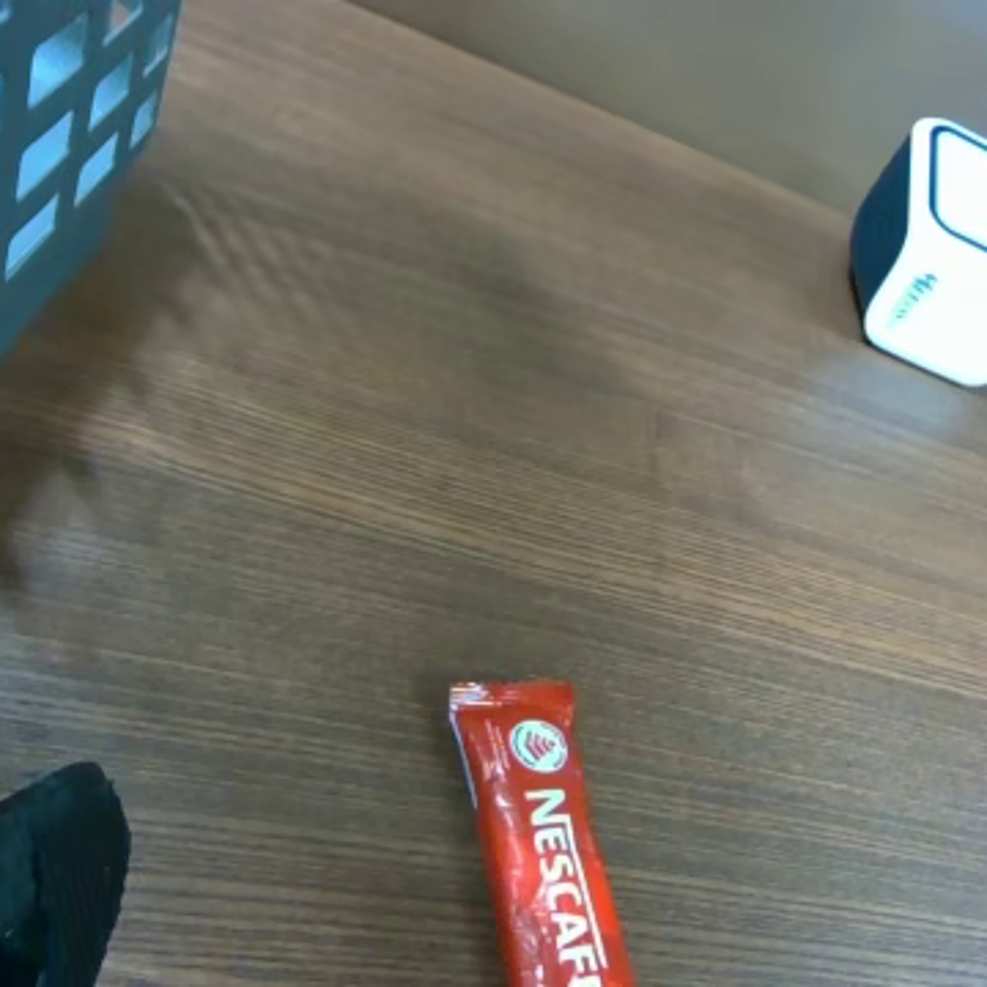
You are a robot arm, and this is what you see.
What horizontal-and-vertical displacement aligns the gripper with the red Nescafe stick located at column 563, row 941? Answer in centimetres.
0.4 cm left / 9.6 cm down
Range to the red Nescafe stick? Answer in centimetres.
18.8 cm
